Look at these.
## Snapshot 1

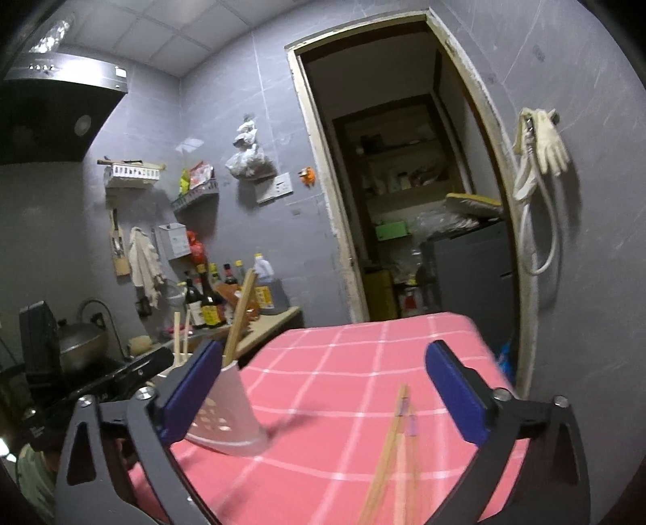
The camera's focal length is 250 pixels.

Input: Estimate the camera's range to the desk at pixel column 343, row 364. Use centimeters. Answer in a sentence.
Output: It's about 43.8 centimetres away.
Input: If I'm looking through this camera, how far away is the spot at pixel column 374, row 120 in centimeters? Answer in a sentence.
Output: The depth is 196.2 centimetres.
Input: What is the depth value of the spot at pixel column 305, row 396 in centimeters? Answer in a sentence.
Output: The spot at pixel column 305, row 396 sits about 36.3 centimetres away.
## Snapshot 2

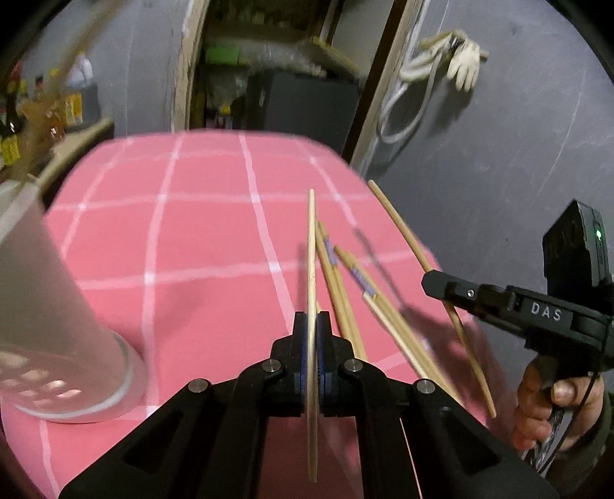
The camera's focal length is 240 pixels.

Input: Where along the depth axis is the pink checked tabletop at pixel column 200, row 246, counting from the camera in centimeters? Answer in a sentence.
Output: It's roughly 19.1 centimetres from the lens.
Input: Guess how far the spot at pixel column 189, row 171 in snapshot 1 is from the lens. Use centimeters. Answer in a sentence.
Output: It's roughly 107.3 centimetres from the lens.
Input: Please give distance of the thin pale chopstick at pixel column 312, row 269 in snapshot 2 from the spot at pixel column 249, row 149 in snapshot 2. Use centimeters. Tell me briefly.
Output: Roughly 27.5 centimetres.
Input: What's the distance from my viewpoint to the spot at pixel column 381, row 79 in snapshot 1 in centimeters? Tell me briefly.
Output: Roughly 152.5 centimetres from the viewpoint.
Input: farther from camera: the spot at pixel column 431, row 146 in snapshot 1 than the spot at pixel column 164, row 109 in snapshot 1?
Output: Yes.
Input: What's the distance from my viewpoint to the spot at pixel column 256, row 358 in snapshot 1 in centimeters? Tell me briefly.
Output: About 52.4 centimetres.
